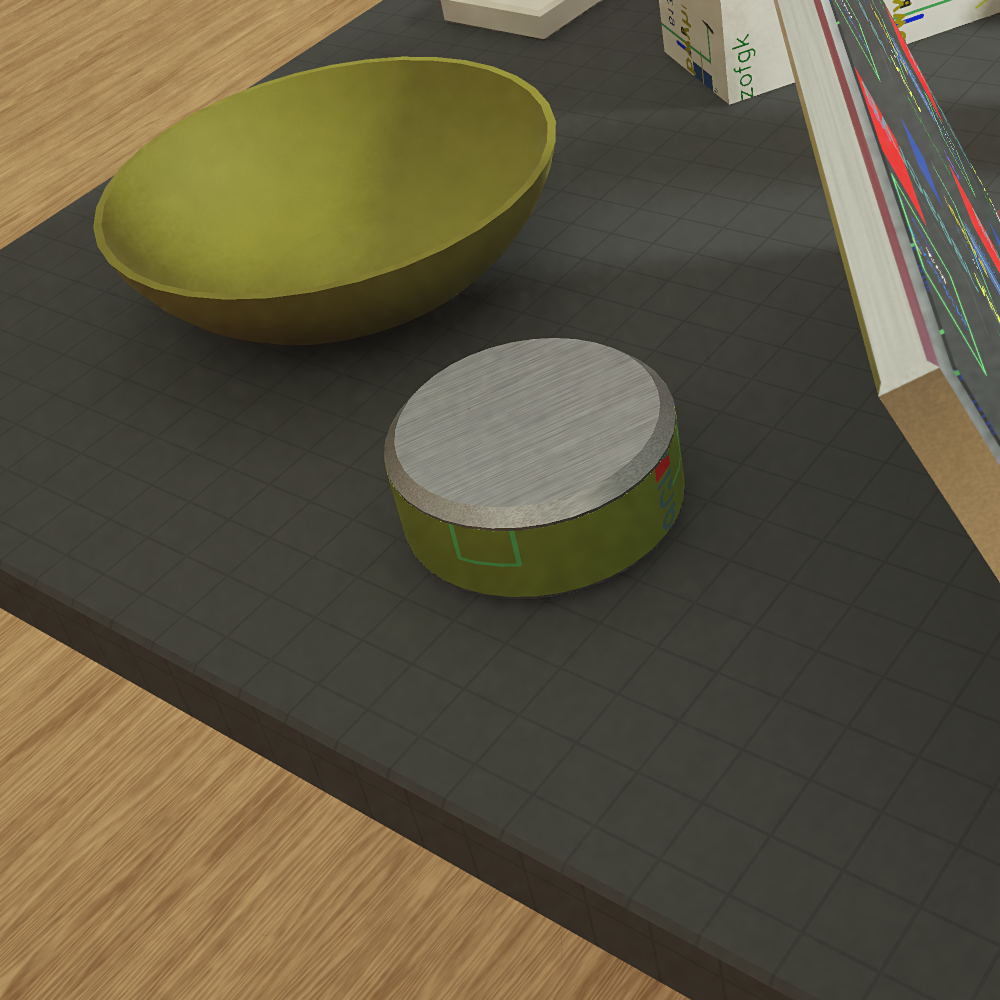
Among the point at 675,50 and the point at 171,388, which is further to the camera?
the point at 675,50

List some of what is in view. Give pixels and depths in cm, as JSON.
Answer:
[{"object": "can", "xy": [536, 468], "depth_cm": 41.0}]

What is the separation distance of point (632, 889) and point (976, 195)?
0.222m

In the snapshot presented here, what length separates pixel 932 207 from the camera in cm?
27.1

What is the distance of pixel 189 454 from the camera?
504 mm

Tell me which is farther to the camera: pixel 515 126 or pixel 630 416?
pixel 515 126

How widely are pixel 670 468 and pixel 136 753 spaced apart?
3.781 feet

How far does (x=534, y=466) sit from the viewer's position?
0.411 m

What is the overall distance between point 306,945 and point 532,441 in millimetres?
949

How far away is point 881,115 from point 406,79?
36.6cm

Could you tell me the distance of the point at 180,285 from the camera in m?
0.555

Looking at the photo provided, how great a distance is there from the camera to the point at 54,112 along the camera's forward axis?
2.676 metres

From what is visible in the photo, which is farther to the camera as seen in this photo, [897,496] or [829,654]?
[897,496]

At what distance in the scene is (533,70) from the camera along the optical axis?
0.679m

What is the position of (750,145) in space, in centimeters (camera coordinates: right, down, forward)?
(9.9, -14.0, 59.4)

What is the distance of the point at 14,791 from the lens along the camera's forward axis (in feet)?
4.781

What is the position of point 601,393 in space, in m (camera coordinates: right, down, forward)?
(0.029, -0.031, 0.431)

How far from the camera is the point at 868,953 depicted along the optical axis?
32.3 centimetres
